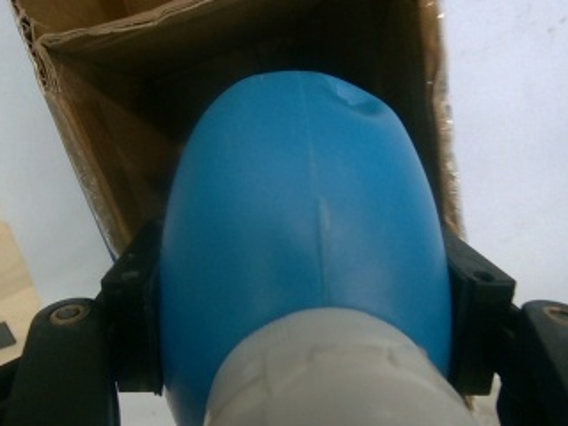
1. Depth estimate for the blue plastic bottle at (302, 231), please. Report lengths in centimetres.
7.1 cm
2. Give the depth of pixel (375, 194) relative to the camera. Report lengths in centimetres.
7.8 cm
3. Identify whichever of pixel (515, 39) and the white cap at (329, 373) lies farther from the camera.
Pixel (515, 39)
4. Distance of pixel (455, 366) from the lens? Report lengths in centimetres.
8.4 cm
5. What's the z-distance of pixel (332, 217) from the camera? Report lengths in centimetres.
7.3 cm
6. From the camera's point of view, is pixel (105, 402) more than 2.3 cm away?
Yes
